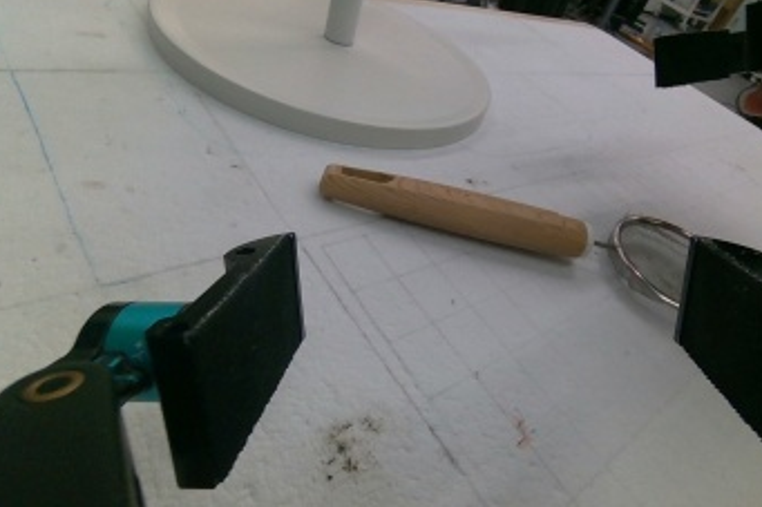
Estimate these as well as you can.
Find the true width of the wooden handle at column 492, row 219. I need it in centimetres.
approximately 1.8 cm
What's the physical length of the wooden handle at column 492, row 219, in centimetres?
approximately 12.2 cm
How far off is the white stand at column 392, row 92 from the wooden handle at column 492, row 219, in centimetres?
approximately 11.5 cm
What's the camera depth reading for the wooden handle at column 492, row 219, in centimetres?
approximately 21.3 cm
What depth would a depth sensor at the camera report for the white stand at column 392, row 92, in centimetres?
approximately 28.1 cm
